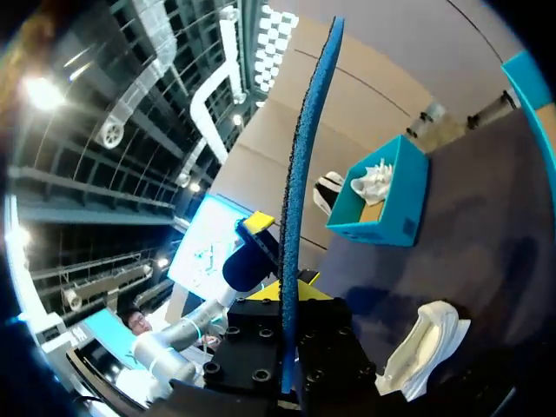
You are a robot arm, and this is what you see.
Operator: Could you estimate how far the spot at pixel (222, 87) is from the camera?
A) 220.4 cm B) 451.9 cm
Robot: B
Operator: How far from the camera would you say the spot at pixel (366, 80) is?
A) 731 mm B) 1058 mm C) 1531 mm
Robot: C
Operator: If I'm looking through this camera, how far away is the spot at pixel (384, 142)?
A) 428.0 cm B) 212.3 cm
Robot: B
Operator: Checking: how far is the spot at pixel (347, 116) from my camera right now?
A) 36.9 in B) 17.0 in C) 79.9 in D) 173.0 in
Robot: C
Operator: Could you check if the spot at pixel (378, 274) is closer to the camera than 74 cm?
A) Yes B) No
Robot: A
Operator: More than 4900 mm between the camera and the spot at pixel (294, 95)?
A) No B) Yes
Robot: A
